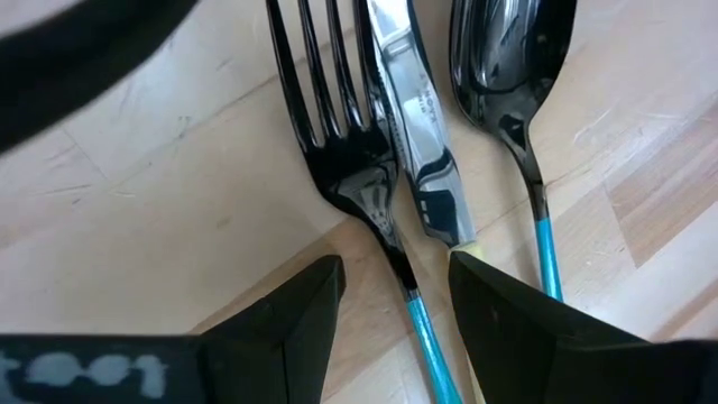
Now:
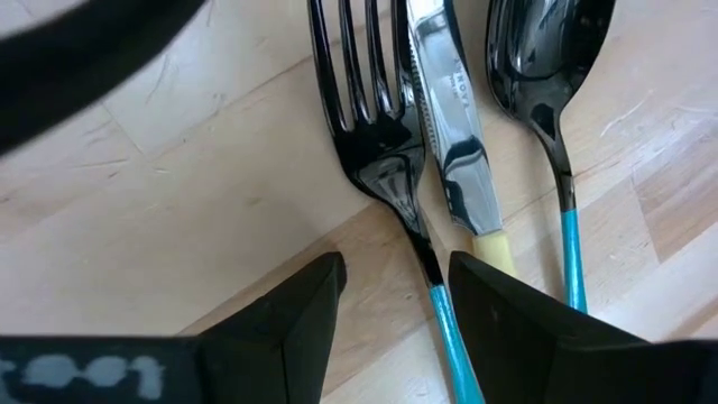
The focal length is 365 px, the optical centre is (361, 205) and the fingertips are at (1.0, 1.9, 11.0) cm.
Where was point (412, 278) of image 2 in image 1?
[389, 293]
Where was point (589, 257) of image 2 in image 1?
[566, 264]
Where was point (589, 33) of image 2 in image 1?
[550, 47]
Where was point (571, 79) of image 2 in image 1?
[535, 90]
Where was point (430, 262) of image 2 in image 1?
[406, 275]
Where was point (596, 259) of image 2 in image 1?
[573, 266]
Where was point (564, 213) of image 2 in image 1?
[538, 222]
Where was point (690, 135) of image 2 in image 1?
[659, 140]
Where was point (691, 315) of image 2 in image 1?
[670, 318]
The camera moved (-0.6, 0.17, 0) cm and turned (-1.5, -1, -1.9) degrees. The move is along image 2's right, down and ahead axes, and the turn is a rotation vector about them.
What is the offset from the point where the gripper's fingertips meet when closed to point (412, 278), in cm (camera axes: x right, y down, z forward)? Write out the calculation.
Same point in image 1: (389, 293)
Lens distortion: small
Corrected for the turn = (389, 293) rotated by (1.5, 1, 1.9) degrees = (392, 284)
Parallax in x = 392 - 412 = -20 px
Pixels from centre = 392 - 361 = 31 px
Depth = (focal length * move right - pixels from centre * move ahead) / parallax = (365 * (-0.6) - 31 * 0) / (-20) = (-219 - 0) / (-20) = -219 / (-20) = 10.9 cm
Right of the camera = (x - centre x) * depth / focal length = (412 - 361) * 10.9 / 365 = 1.5 cm
Down from the camera = (y - centre y) * depth / focal length = (278 - 205) * 10.9 / 365 = 2.2 cm
From the fingertips = (right, down, depth) - fingertips = (1.5, 2.2, 10.9) - (1.0, 1.9, 11.0) = (0.5, 0.3, -0.1) cm
Is that point where the fingertips would close? yes
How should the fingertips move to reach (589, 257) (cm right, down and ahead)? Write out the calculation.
Same point in image 1: (566, 264)
Lens distortion: small
Corrected for the turn = (566, 264) rotated by (1.5, 1, 1.9) degrees = (572, 262)
Parallax in x = 572 - 589 = -17 px
Pixels from centre = 572 - 361 = 211 px
Depth = (focal length * move right - pixels from centre * move ahead) / parallax = (365 * (-0.6) - 211 * 0) / (-17) = (-219 - 0) / (-17) = -219 / (-17) = 12.9 cm
Right of the camera: about 8.2 cm
Down from the camera: about 1.9 cm
From the fingertips = (right, down, depth) - fingertips = (8.2, 1.9, 12.9) - (1.0, 1.9, 11.0) = (7.2, 0.0, 1.9) cm
Is that point where the fingertips would close? no
